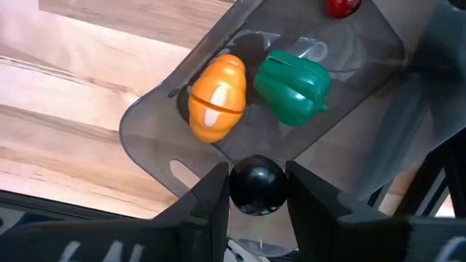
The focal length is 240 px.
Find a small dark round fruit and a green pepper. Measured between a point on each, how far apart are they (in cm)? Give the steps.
Small dark round fruit: at (258, 177), depth: about 9.1 cm
Green pepper: at (292, 80), depth: about 16.0 cm
Gap across the image: about 6.0 cm
Depth gap = 16.0 - 9.1 = 6.9 cm
Distance = sqrt(gap across the image^2 + depth gap^2) = sqrt(6.0^2 + 6.9^2) = 9.1 cm
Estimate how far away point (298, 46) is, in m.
0.19
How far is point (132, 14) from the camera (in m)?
0.19
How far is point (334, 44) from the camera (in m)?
0.19
